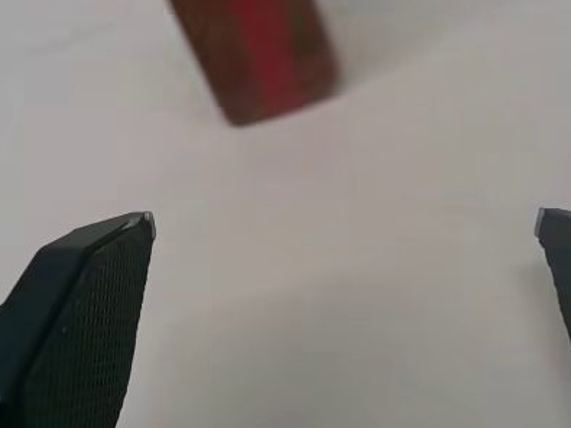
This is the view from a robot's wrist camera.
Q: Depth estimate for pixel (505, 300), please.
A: 11.2 cm
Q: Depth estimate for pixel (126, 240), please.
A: 8.9 cm
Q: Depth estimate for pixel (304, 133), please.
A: 18.3 cm
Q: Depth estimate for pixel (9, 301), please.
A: 6.9 cm
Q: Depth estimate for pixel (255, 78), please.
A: 18.6 cm
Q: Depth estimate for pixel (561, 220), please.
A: 9.4 cm
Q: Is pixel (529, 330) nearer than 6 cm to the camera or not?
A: no
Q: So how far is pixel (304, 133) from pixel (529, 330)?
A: 9.8 cm
